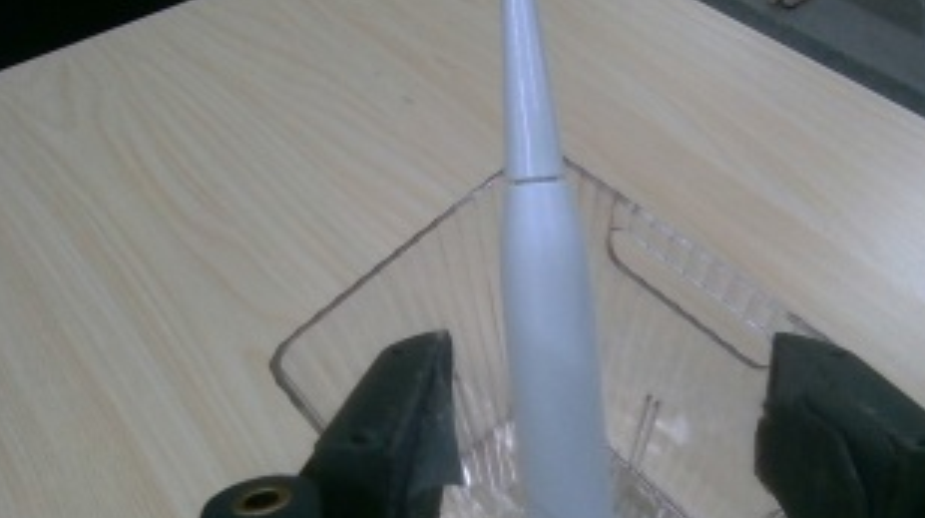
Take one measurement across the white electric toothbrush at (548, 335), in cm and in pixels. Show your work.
Actual span ≈ 2.3 cm
Endpoints: (506, 340), (595, 331)
Apparent span = √((595 - 506)² + (340 - 331)²) = 89 px
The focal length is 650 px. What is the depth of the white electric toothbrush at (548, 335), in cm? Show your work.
Depth = focal length × actual span / apparent span = 650 × 2.3 / 89 = 16.8 cm
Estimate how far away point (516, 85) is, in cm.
16.0
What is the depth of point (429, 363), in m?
0.091
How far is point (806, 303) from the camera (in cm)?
28.7
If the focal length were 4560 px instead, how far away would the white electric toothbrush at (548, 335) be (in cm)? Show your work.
Depth = focal length × actual span / apparent span = 4560 × 2.3 / 89 = 117.8 cm
